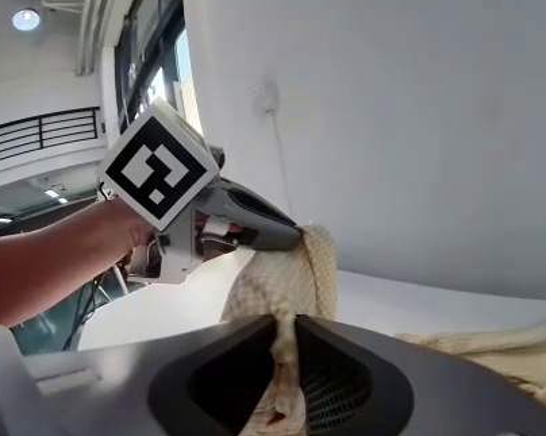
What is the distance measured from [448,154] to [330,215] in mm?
307

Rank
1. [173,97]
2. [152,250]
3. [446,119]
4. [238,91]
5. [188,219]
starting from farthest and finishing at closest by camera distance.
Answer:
[173,97]
[238,91]
[446,119]
[152,250]
[188,219]

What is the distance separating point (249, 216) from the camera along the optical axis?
0.18 metres

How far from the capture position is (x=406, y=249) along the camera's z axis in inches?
15.69

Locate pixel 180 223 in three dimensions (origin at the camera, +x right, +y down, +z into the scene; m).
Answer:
(-0.068, 0.004, 0.145)

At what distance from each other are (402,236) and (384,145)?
204mm

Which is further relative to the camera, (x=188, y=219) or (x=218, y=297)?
(x=218, y=297)

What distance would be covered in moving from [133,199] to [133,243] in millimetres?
65

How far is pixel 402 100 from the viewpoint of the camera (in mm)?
327

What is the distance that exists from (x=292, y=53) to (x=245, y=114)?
0.25m

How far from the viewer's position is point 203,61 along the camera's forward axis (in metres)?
0.71

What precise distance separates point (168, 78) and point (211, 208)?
2.01 meters

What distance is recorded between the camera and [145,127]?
0.363ft

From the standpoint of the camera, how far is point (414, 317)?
0.826 ft

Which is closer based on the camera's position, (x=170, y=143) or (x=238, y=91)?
(x=170, y=143)

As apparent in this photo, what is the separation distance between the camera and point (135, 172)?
11.9 centimetres

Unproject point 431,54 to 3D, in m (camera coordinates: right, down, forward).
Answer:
(0.292, -0.310, 0.257)

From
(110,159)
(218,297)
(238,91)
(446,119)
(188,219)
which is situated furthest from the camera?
(238,91)

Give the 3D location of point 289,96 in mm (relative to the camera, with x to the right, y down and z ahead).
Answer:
(42, -331, 507)

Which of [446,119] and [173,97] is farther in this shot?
[173,97]

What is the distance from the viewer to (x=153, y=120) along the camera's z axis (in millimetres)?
110

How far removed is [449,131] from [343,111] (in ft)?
0.75

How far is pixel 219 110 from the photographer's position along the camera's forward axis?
716 millimetres
